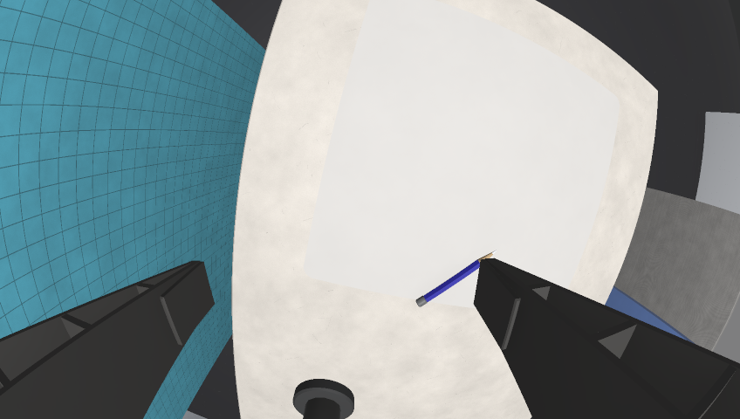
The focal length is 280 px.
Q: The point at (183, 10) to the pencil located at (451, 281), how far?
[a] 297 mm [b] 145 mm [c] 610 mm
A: c
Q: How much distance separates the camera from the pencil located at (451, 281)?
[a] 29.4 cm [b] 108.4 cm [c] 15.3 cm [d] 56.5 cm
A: a
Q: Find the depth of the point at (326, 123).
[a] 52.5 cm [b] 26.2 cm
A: b
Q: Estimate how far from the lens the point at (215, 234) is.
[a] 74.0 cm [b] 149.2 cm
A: a
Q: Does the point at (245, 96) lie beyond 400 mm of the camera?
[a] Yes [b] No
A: a
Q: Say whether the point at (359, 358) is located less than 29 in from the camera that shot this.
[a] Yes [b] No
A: a
